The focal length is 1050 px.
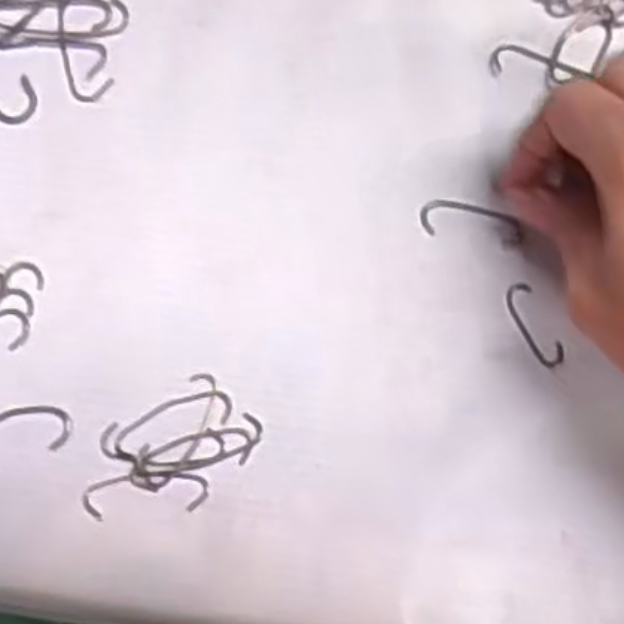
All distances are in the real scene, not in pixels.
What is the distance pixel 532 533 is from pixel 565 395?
45mm

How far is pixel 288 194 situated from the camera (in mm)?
363

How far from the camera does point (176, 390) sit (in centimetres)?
35.0

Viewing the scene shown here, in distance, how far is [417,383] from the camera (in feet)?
1.12

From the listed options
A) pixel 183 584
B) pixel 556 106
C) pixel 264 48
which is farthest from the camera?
pixel 264 48

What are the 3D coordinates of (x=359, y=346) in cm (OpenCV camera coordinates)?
(1.6, 1.1, 34.6)

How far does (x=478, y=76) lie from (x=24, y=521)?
8.36 inches

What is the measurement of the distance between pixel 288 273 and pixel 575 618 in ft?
0.48

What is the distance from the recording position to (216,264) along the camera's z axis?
360 millimetres

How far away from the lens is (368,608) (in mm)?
325

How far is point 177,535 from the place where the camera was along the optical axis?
339 mm

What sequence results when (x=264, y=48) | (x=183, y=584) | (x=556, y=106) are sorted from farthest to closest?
1. (x=264, y=48)
2. (x=183, y=584)
3. (x=556, y=106)

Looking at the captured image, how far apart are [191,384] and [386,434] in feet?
0.22

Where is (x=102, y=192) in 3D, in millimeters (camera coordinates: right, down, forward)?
(-72, -41, 373)

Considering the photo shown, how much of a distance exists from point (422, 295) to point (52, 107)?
147 mm

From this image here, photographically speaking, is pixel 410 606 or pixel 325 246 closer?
pixel 410 606

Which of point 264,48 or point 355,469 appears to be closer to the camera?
point 355,469

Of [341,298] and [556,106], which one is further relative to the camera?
[341,298]

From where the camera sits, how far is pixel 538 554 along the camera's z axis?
0.32 meters

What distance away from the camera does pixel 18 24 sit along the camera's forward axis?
389 millimetres

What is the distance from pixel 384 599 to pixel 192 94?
0.19 m

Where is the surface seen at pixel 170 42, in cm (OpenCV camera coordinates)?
(-5.0, -9.5, 38.4)

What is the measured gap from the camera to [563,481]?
325 mm
